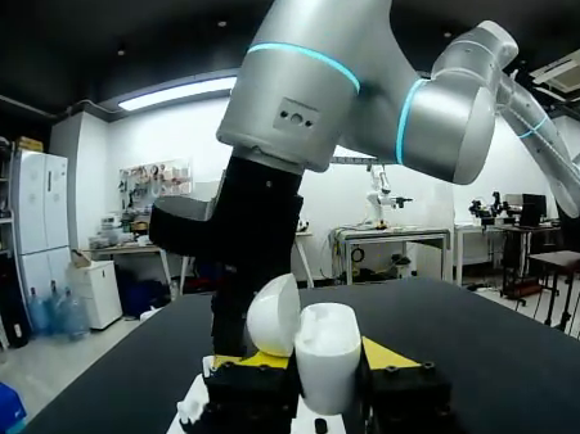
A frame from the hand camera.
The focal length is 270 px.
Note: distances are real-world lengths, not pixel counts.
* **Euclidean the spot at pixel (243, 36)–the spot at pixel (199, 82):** 76 cm.
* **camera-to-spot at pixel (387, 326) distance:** 38 cm.
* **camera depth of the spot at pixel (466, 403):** 17 cm.
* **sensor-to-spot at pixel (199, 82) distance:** 268 cm.
